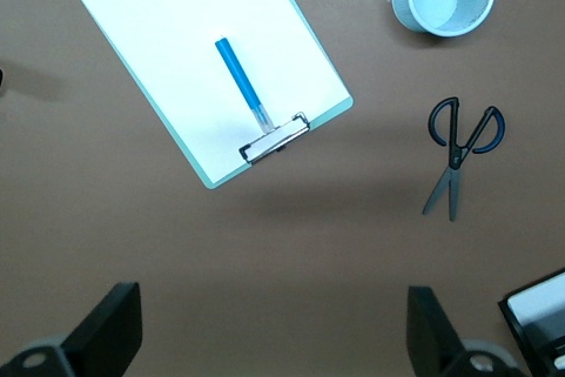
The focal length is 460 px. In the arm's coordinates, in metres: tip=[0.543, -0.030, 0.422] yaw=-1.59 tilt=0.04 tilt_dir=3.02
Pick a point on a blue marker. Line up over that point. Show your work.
Blue marker: pixel (223, 45)
Where the gripper would land: (297, 128)
Gap right in the image ≈ -0.087 m
Gap up in the image ≈ 0.104 m
Image right, in the arm's axes = (cos(yaw), sin(yaw)) = (cos(-1.59), sin(-1.59)) = (-0.019, -1.000)
Image up, in the arm's axes = (-sin(yaw), cos(yaw)) = (1.000, -0.019)
Move = gap right × image right + gap up × image up = -0.087 × (-0.019, -1.000) + 0.104 × (1.000, -0.019) = (0.106, 0.085) m
New position = tip + move = (0.543, -0.030) + (0.106, 0.085) = (0.649, 0.055) m
Distance to move = √(0.106² + 0.085²) = 0.136 m
Lined up before moving (within 0.02 m)? 0.136 ≥ 0.02, so no
